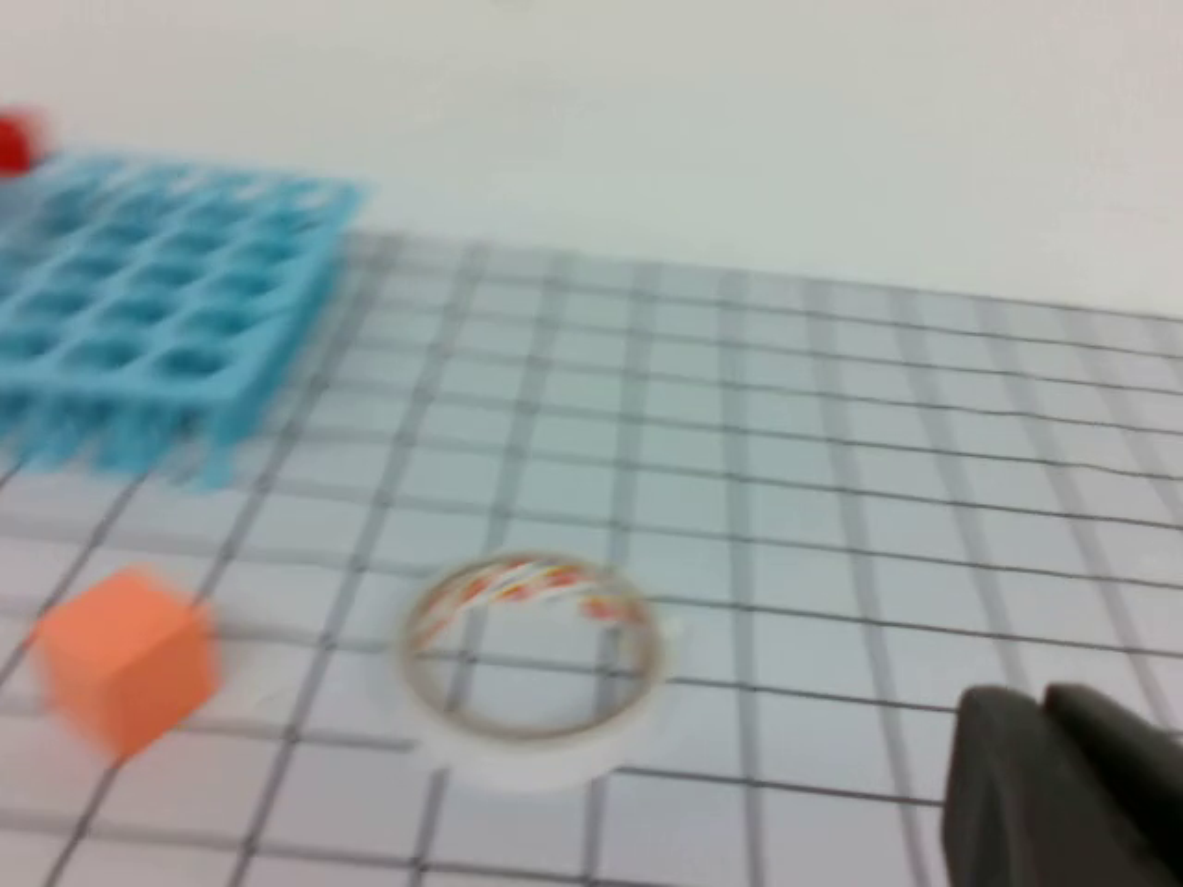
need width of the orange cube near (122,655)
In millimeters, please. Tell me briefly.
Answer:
Probably around 53 mm.
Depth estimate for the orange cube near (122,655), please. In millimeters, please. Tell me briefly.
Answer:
Maybe 323 mm.
